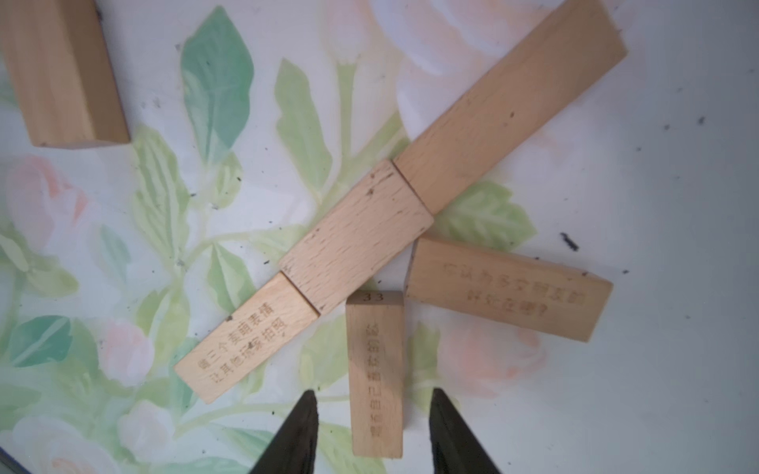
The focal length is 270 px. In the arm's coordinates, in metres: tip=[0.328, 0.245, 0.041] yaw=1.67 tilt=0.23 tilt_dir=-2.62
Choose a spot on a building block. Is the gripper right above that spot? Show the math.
Building block: at (375, 321)
Where the gripper would land: (379, 355)
Error right in the picture ≈ -0.001 m
Error up in the picture ≈ 0.015 m
Picture right, in the arm's axes = (cos(yaw), sin(yaw)) = (cos(1.67), sin(1.67)) = (-0.099, 0.995)
Picture up, in the arm's axes = (-sin(yaw), cos(yaw)) = (-0.995, -0.099)
Move = error right · picture right + error up · picture up = -0.001 · (-0.099, 0.995) + 0.015 · (-0.995, -0.099) = (-0.015, -0.002) m
Target = tip + move = (0.328, 0.245) + (-0.015, -0.002) = (0.313, 0.243) m
Distance to move = √((-0.015)² + (-0.002)²) = 0.015 m
Lined up (within 0.02 m)? 0.015 < 0.02, so yes
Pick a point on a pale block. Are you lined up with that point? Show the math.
Pale block: at (380, 216)
Where the gripper would land: (379, 355)
Error right in the picture ≈ 0.000 m
Error up in the picture ≈ 0.058 m
Picture right, in the arm's axes = (cos(yaw), sin(yaw)) = (cos(1.67), sin(1.67)) = (-0.099, 0.995)
Picture up, in the arm's axes = (-sin(yaw), cos(yaw)) = (-0.995, -0.099)
Move = error right · picture right + error up · picture up = 0.000 · (-0.099, 0.995) + 0.058 · (-0.995, -0.099) = (-0.058, -0.006) m
Target = tip + move = (0.328, 0.245) + (-0.058, -0.006) = (0.270, 0.239) m
Distance to move = √((-0.058)² + (-0.006)²) = 0.058 m
Lined up (within 0.02 m)? 0.058 ≥ 0.02, so no
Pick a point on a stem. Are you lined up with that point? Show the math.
Stem: at (238, 236)
Where the gripper would land: (379, 355)
Error right in the picture ≈ -0.069 m
Error up in the picture ≈ 0.046 m
Picture right, in the arm's axes = (cos(yaw), sin(yaw)) = (cos(1.67), sin(1.67)) = (-0.099, 0.995)
Picture up, in the arm's axes = (-sin(yaw), cos(yaw)) = (-0.995, -0.099)
Move = error right · picture right + error up · picture up = -0.069 · (-0.099, 0.995) + 0.046 · (-0.995, -0.099) = (-0.039, -0.073) m
Target = tip + move = (0.328, 0.245) + (-0.039, -0.073) = (0.289, 0.172) m
Distance to move = √((-0.039)² + (-0.073)²) = 0.083 m
Lined up (within 0.02 m)? 0.083 ≥ 0.02, so no
